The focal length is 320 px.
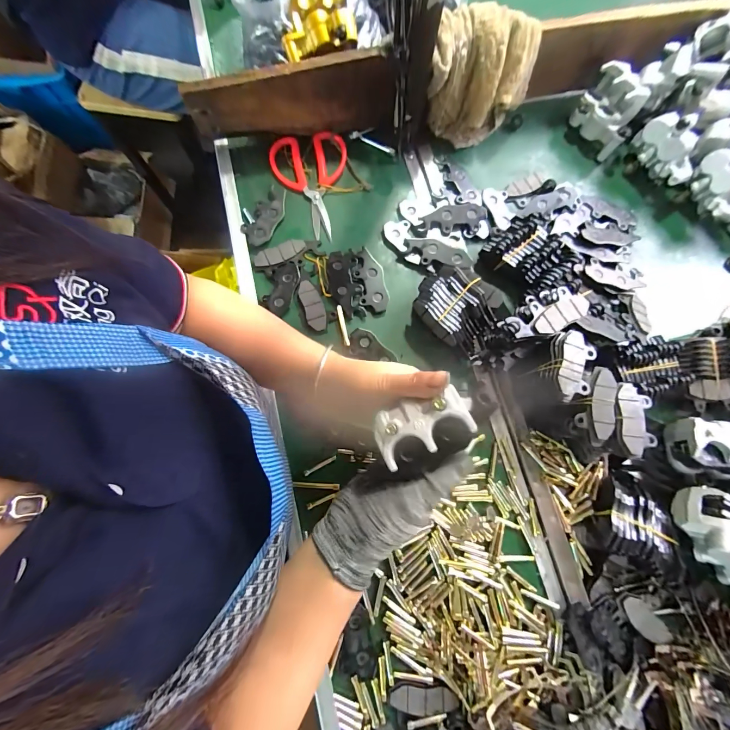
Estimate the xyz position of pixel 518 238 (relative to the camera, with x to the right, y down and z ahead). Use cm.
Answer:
(19.9, -16.5, 41.6)

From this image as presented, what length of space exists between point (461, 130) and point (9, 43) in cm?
149.7

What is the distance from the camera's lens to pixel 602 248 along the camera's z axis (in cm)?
44.4

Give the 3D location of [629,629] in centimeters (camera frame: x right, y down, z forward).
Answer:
(29.0, 28.9, 35.0)

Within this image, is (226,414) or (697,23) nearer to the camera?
(226,414)

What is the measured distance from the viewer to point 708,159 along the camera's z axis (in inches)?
17.34

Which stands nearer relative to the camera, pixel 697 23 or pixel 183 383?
pixel 183 383

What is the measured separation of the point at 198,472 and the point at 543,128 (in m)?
0.661

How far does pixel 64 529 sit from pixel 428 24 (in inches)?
20.79

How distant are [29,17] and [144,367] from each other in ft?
3.151

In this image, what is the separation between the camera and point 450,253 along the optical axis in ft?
1.425

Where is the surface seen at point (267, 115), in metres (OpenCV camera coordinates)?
(-0.135, -0.344, 0.440)

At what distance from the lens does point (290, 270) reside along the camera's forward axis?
0.431 meters

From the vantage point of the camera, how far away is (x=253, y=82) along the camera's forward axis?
394mm

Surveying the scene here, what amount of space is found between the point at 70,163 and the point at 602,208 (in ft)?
5.541

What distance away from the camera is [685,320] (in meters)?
0.441

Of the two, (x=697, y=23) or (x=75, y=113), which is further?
(x=75, y=113)

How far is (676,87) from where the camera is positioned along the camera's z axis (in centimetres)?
45.0

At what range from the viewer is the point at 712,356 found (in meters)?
0.403

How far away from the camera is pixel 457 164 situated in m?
0.476

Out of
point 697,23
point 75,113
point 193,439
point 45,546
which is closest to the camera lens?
point 45,546

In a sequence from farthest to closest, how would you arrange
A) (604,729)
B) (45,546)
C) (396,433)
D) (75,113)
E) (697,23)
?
(75,113)
(697,23)
(604,729)
(396,433)
(45,546)

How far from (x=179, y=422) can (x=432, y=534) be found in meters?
0.305
